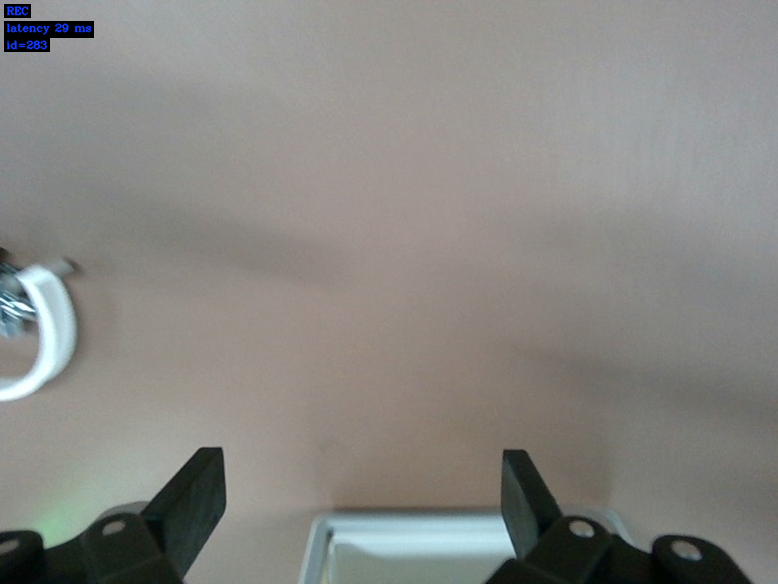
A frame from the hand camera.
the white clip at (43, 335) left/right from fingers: Left: 28 cm
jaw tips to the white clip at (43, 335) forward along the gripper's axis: 22 cm
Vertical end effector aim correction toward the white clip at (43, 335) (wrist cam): Up
